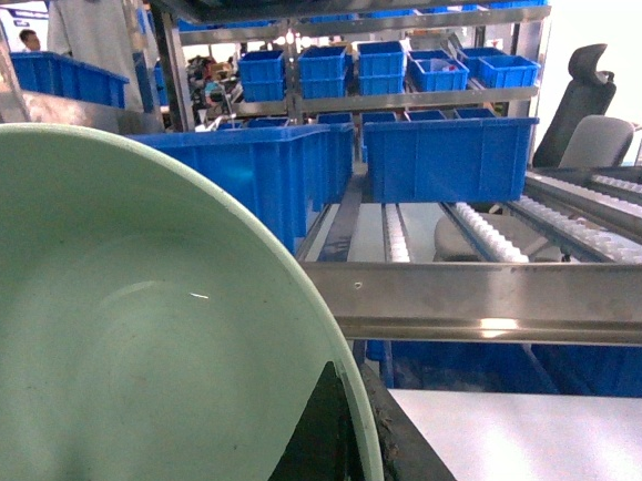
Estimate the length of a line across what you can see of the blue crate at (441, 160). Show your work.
Physical span ~ 31.6 cm
Edges: (369, 162), (527, 159)
Span in the image = sqrt((527 - 369)**2 + (162 - 159)**2) = 158 px
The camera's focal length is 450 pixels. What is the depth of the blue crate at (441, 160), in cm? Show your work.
Distance from the camera = focal length * physical span / span in the image = 450 * 31.6 / 158 = 90.0 cm
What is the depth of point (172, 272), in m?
0.114
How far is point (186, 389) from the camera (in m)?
0.119
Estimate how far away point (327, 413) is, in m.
0.078
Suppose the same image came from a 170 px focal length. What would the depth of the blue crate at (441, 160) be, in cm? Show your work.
Distance from the camera = focal length * physical span / span in the image = 170 * 31.6 / 158 = 34.0 cm
